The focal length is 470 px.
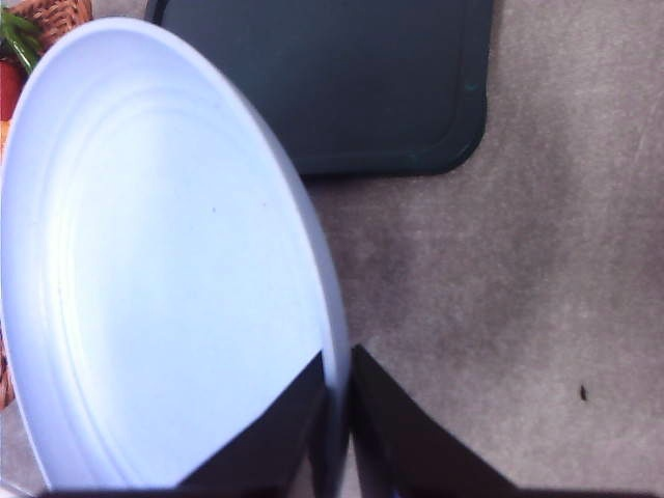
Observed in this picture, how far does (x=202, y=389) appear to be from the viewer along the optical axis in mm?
168

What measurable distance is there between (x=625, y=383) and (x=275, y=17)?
269 mm

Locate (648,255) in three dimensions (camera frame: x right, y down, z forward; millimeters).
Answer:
(116, 3, 178)

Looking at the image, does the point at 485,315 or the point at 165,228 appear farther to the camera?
the point at 485,315

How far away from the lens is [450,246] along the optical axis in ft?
0.714

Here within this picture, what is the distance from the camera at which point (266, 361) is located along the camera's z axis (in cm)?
14.2

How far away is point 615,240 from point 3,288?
264 millimetres

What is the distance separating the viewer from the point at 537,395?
18.9 cm

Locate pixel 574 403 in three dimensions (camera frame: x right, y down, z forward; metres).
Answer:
(0.090, 0.060, 0.182)

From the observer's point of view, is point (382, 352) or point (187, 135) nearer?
point (187, 135)

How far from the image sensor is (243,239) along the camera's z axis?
143 mm

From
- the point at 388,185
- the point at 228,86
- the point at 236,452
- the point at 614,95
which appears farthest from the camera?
the point at 388,185

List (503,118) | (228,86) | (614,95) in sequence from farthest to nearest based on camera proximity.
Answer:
(503,118)
(614,95)
(228,86)

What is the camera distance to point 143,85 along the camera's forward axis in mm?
151

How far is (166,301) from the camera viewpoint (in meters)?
0.178

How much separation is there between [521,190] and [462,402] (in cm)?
9.6

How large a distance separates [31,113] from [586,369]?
0.767 ft

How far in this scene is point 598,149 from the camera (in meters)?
0.194

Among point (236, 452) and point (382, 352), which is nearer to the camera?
point (236, 452)

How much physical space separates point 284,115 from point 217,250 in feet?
0.479

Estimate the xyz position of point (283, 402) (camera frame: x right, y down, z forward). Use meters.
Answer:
(-0.011, 0.030, 0.091)

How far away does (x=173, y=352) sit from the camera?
0.586 feet

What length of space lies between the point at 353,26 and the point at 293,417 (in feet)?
0.769
